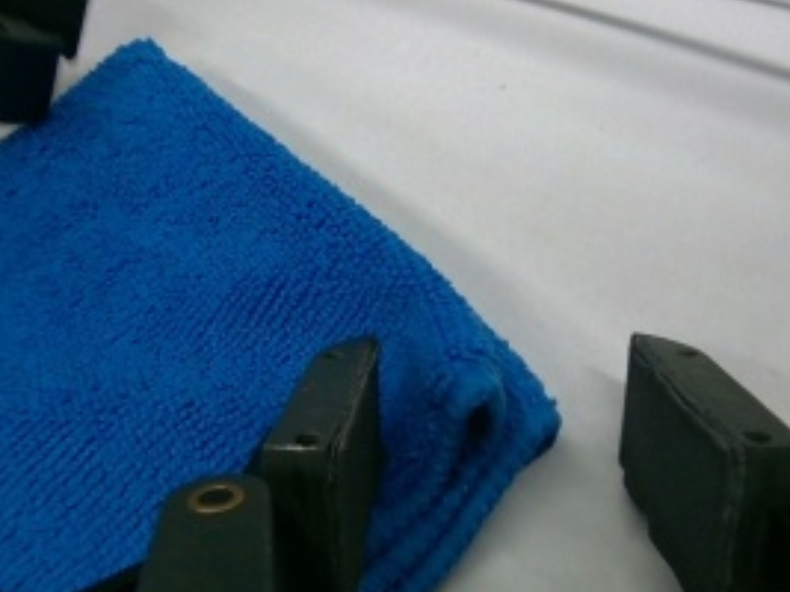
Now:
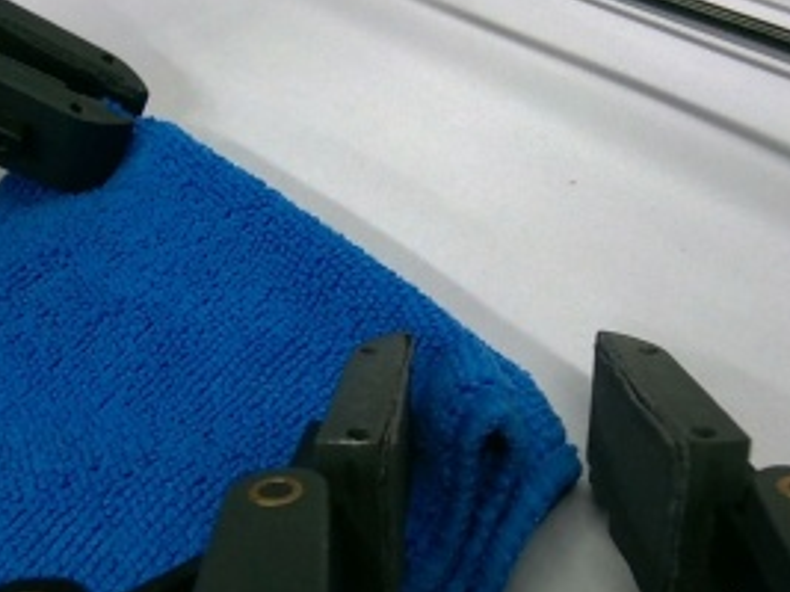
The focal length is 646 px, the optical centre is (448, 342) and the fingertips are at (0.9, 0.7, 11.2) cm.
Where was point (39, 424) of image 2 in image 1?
[53, 352]
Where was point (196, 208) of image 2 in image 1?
[204, 152]
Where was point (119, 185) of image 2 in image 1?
[129, 121]
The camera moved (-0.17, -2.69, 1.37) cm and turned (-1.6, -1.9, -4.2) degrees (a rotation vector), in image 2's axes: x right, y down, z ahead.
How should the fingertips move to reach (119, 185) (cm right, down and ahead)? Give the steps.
Match in image 1: (129, 121)
Lens distortion: small
With the camera's turn undone = (129, 121) rotated by (1.6, 1.9, 4.2) degrees = (170, 82)
Parallax in y = 82 - 185 = -103 px
Pixels from centre = 82 - 342 = -260 px
Depth = (focal length * move down - pixels from centre * move ahead) / parallax = (646 * (-2.69) - (-260) * 1.37) / (-103) = (-1737.74 - (-356.2)) / (-103) = -1381.54 / (-103) = 13.4 cm
Right of the camera = (x - centre x) * depth / focal length = (119 - 448) * 13.4 / 646 = -6.8 cm
Down from the camera = (y - centre y) * depth / focal length = (185 - 342) * 13.4 / 646 = -3.3 cm
From the fingertips = (right, down, depth) - fingertips = (-6.8, -3.3, 13.4) - (0.9, 0.7, 11.2) = (-7.7, -4.0, 2.2) cm
Between the fingers? no
